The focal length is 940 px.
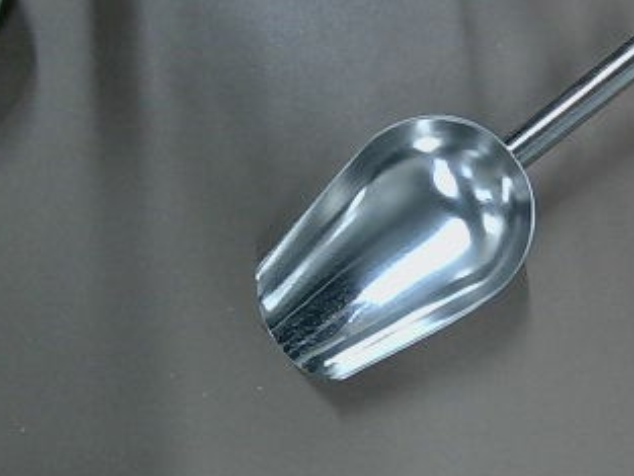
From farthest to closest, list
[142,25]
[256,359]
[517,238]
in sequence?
[142,25]
[256,359]
[517,238]

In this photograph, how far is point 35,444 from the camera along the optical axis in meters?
0.468

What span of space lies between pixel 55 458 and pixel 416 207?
0.214 metres

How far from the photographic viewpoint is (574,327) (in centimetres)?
47.5

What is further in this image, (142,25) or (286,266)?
(142,25)

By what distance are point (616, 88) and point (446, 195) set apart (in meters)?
0.099

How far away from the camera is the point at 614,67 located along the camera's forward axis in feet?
1.483

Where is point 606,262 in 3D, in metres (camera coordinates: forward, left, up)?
(0.483, -0.153, -0.012)

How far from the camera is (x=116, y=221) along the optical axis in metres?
0.495

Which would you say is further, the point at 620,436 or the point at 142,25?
the point at 142,25

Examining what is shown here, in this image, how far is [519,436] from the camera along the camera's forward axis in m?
0.462

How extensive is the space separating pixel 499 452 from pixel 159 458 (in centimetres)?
16.9

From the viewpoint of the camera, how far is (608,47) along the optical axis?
51.3cm

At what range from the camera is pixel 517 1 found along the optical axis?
521 millimetres

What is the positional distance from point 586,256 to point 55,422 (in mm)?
281

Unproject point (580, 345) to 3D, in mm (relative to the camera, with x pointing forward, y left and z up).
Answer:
(472, -136, -55)

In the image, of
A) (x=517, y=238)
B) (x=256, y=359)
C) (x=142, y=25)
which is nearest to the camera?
(x=517, y=238)

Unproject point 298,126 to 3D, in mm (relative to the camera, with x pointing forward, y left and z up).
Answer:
(506, 9, 58)

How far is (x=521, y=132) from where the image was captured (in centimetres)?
45.7

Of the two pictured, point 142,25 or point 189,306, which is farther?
point 142,25

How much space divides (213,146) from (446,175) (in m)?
0.124

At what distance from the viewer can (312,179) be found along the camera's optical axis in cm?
49.8

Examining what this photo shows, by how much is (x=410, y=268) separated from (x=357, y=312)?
34mm
